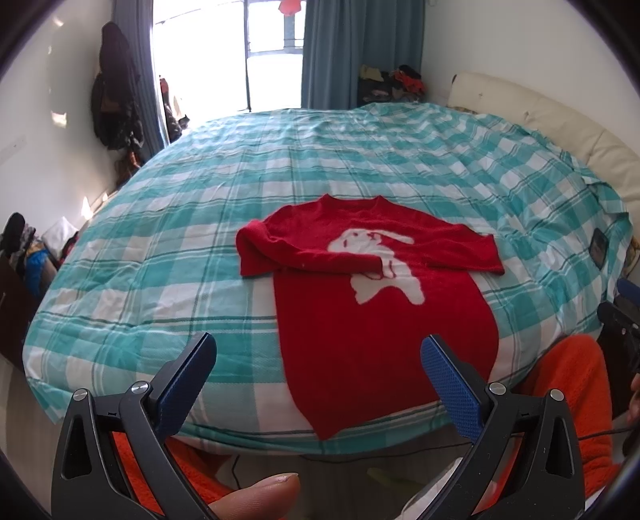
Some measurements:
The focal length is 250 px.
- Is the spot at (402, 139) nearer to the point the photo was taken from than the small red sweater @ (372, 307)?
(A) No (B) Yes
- (A) No
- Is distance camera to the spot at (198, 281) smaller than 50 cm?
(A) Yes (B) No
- (A) Yes
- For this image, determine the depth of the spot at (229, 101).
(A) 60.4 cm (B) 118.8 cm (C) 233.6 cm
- (C) 233.6 cm
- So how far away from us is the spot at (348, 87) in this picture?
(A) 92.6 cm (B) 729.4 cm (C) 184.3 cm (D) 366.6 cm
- (C) 184.3 cm
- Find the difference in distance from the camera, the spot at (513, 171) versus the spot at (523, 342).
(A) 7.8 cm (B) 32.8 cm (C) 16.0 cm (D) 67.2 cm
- (B) 32.8 cm
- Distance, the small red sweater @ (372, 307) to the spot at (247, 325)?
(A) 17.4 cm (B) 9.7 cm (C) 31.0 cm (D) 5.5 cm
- (A) 17.4 cm
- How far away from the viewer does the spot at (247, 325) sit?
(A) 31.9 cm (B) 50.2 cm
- (A) 31.9 cm
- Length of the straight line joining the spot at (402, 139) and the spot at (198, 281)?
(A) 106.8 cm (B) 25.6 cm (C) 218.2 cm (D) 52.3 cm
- (A) 106.8 cm
